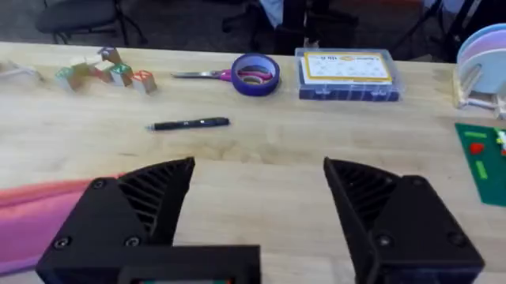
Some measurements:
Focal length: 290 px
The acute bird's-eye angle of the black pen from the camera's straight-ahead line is 84 deg.
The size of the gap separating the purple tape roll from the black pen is 7 cm.
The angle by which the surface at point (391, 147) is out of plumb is 90 deg.
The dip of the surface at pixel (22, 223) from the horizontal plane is 63 deg.
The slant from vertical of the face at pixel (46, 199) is 67 deg.
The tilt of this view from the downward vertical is 41 deg.
